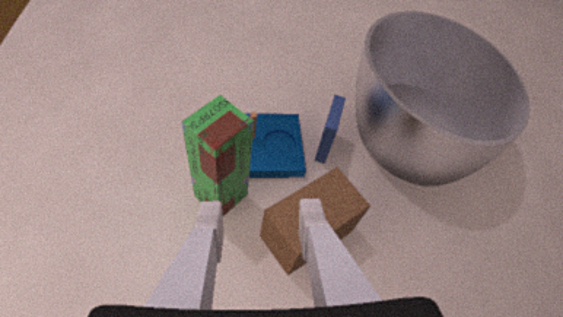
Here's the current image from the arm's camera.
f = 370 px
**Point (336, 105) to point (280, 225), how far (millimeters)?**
118 millimetres.

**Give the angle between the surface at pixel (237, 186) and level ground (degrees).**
90°.

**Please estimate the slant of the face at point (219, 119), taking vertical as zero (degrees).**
90°.

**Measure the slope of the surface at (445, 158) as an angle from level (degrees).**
85°.

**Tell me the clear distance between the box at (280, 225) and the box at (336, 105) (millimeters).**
34 millimetres.

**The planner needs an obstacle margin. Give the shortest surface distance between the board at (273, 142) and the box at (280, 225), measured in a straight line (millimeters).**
25 millimetres.

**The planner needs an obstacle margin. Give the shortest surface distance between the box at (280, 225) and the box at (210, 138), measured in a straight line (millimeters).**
32 millimetres.

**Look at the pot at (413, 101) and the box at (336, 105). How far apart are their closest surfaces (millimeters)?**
12 millimetres.

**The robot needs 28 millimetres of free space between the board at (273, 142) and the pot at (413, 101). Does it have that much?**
Yes.

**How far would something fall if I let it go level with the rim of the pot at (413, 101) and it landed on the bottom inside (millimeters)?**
87 millimetres.

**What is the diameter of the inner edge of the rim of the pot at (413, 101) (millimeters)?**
157 millimetres.

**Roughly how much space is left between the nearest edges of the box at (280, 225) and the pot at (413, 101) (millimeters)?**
52 millimetres.

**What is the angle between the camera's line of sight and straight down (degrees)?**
34°.

